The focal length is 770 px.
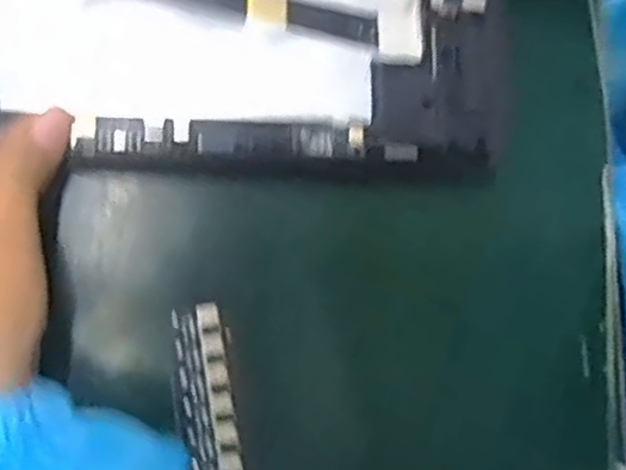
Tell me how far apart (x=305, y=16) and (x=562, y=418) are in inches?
6.91

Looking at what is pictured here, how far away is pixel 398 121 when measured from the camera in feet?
0.92

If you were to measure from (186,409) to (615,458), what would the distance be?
0.511 feet

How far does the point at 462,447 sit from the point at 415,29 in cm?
15.6

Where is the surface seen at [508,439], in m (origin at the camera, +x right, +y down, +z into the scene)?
(0.070, 0.073, 0.310)

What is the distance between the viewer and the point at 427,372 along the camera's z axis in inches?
12.22

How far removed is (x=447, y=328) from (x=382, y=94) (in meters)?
0.10

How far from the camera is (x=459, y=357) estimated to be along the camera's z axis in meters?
0.31

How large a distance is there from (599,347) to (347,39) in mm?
149

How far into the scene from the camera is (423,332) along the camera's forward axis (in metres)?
0.31

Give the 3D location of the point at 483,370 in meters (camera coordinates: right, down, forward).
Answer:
(0.062, 0.049, 0.313)

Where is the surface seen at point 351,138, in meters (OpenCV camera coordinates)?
(0.013, -0.034, 0.275)

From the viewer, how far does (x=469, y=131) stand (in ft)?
0.95

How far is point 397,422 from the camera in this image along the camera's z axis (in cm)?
30.7

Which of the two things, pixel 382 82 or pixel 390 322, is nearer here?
pixel 382 82

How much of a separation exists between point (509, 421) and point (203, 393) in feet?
0.38

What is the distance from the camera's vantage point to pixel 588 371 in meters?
0.31

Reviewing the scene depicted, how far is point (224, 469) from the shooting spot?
10.97 inches

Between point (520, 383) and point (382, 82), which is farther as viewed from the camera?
point (520, 383)

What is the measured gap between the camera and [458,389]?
1.019ft
